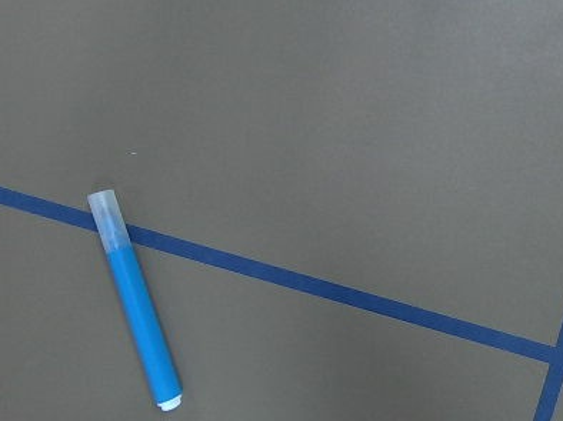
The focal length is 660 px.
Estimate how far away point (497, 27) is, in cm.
38.8
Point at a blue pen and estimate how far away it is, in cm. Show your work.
Position in the image: (163, 381)
Edge pixels: (100, 192), (172, 409)
Size in pixels = √((172 - 100)² + (409 - 192)²) = 229 px
Physical size ≈ 13.3 cm
Depth = focal length × physical size / size in pixels = 660 × 13.3 / 229 = 38.3 cm
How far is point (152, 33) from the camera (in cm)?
39.5
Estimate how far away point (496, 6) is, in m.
0.388
